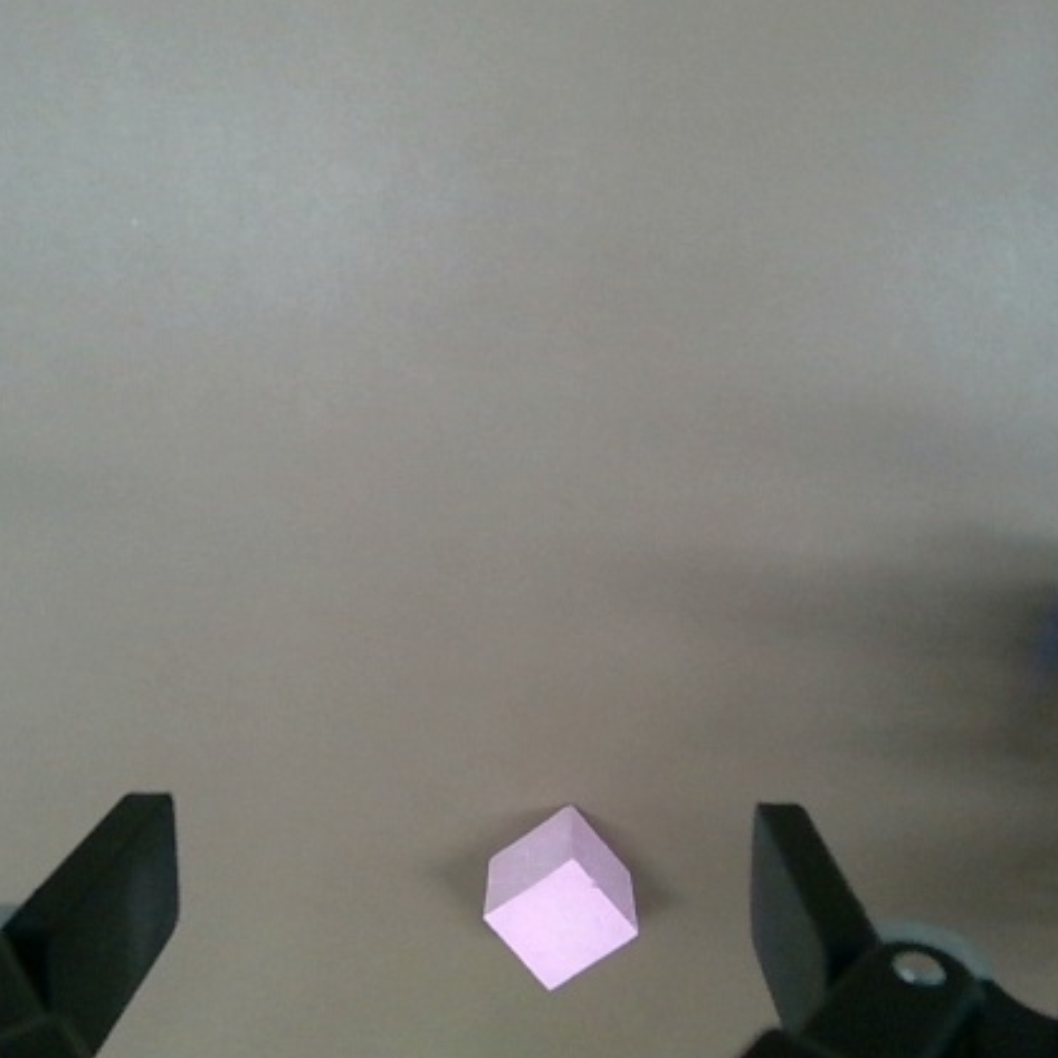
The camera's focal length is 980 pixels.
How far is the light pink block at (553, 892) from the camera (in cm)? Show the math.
True span: about 7.8 cm
Edge pixels: (519, 841), (599, 959)
Span in the image = sqrt((599 - 519)^2 + (959 - 841)^2) = 143 px
Depth = focal length * true span / span in the image = 980 * 7.8 / 143 = 53.5 cm
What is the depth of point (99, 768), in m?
0.597
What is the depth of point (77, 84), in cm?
52.0
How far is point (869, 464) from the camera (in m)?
0.546
